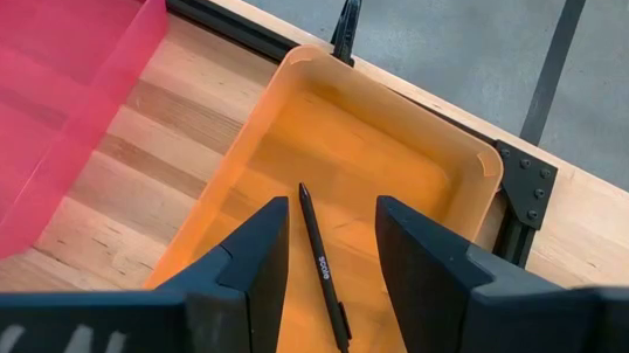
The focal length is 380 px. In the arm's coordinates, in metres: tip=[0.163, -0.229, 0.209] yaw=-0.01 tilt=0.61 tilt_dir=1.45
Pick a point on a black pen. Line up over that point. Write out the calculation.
Black pen: at (318, 257)
Where the gripper would land: (293, 233)
Gap right in the picture ≈ 0.021 m
Gap up in the picture ≈ -0.020 m
Picture right, in the arm's axes = (cos(yaw), sin(yaw)) = (cos(-0.01), sin(-0.01)) = (1.000, -0.010)
Picture up, in the arm's axes = (-sin(yaw), cos(yaw)) = (0.010, 1.000)
Move = gap right × picture right + gap up × picture up = 0.021 × (1.000, -0.010) + (-0.020) × (0.010, 1.000) = (0.021, -0.020) m
Goal = tip + move = (0.163, -0.229) + (0.021, -0.020) = (0.184, -0.249) m
Length of the move = √(0.021² + (-0.020)²) = 0.029 m
Lined up to begin with (within 0.02 m)? 0.029 ≥ 0.02, so no
